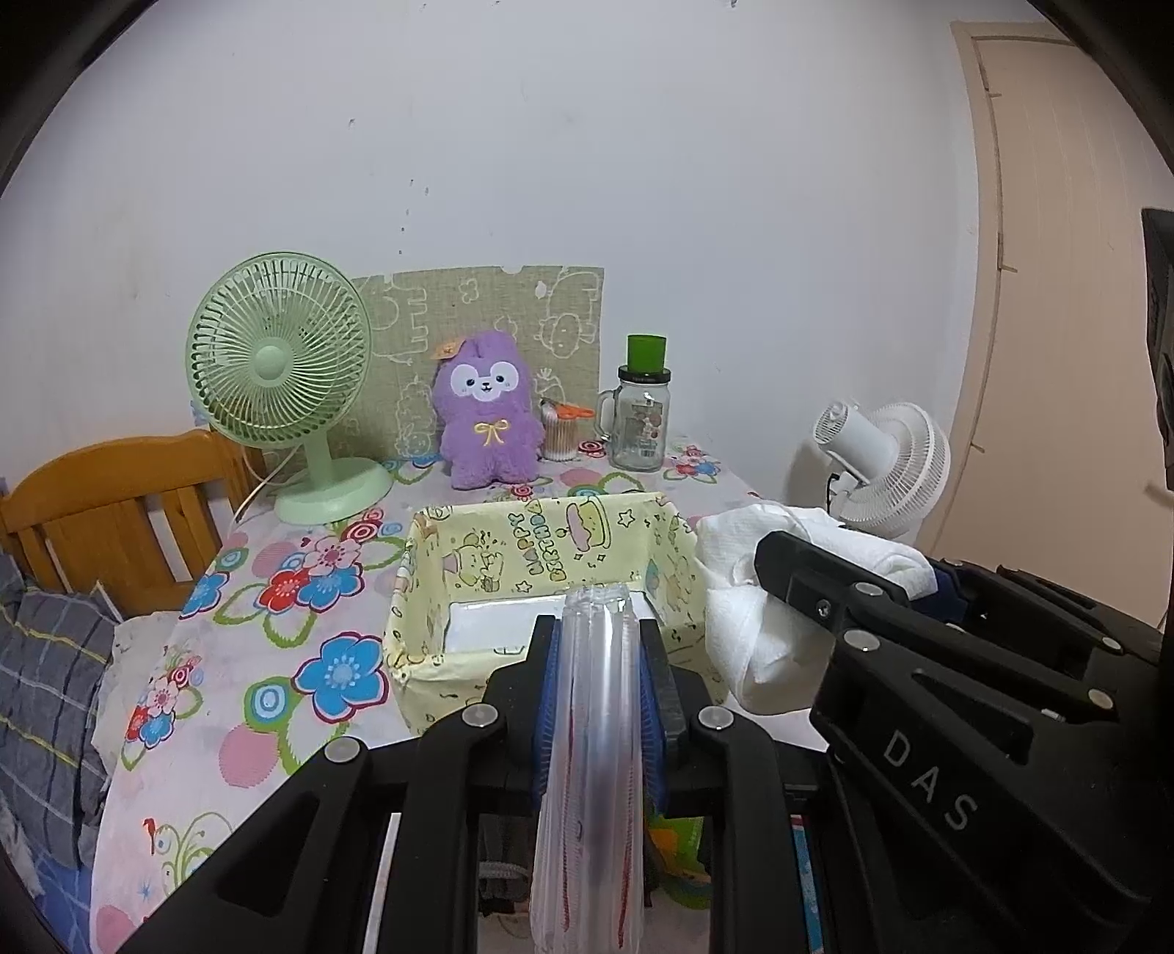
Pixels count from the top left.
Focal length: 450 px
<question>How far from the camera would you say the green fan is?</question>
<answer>361 mm</answer>
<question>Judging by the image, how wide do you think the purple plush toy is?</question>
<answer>126 mm</answer>
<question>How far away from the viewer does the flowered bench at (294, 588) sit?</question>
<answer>374 mm</answer>
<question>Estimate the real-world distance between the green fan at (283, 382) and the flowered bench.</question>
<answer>205 mm</answer>
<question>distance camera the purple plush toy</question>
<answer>552 mm</answer>
